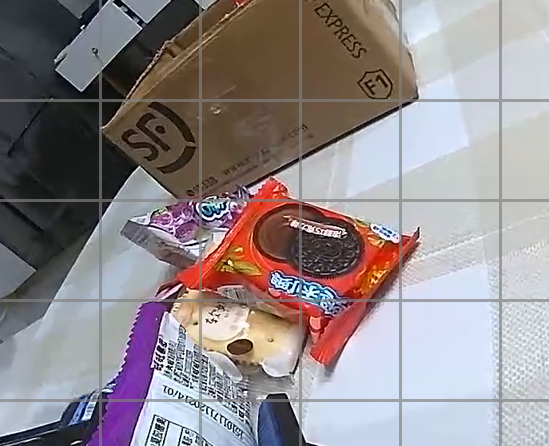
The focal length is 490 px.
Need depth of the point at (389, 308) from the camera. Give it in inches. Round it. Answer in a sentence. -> The depth is 8 inches.
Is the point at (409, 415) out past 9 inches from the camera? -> No
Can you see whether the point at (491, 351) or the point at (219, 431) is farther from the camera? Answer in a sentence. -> The point at (491, 351) is the more distant one.
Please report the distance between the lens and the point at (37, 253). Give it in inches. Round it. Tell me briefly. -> Around 125 inches.
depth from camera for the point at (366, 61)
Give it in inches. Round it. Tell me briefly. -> 12 inches.
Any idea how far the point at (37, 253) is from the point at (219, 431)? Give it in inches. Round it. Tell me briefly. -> Straight line: 137 inches.
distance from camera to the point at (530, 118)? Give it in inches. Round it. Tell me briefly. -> 9 inches or so.
